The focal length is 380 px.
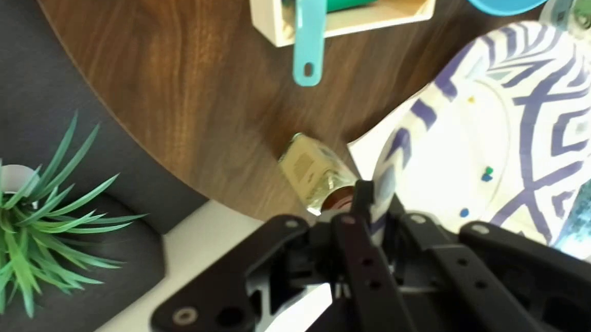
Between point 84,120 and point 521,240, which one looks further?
point 84,120

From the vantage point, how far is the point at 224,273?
99 millimetres

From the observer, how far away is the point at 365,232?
0.378 feet

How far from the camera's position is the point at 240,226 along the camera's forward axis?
116.6cm

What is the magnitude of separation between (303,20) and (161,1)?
0.354ft

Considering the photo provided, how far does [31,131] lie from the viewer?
890mm

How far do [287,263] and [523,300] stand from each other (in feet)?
0.224

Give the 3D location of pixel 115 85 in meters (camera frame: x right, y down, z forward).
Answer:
(-0.142, -0.064, 0.299)

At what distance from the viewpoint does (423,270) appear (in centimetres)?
10.6

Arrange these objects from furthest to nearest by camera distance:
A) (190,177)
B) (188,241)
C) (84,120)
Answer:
(188,241)
(84,120)
(190,177)

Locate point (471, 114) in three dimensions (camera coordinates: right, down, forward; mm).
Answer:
(91, -27, 194)

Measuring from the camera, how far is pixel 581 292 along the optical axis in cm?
9.5

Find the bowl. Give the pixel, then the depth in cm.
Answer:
(548,116), 18.4 cm

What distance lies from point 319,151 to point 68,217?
0.758 metres

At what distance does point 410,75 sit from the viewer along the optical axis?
406mm

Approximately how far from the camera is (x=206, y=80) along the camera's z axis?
0.323 meters

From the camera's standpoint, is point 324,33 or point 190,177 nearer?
point 324,33

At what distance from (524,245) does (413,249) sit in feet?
0.104
